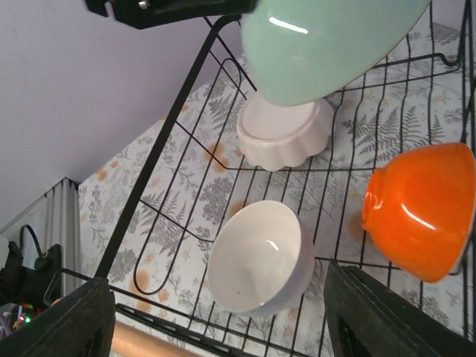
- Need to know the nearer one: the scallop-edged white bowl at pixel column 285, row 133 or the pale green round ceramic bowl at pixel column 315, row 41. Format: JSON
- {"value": "pale green round ceramic bowl"}
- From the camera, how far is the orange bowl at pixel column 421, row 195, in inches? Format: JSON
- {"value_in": 9.6}
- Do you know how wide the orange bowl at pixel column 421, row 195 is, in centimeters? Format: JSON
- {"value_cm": 8.7}
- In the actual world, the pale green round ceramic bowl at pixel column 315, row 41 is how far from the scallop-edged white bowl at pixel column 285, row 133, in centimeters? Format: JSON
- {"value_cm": 24.3}
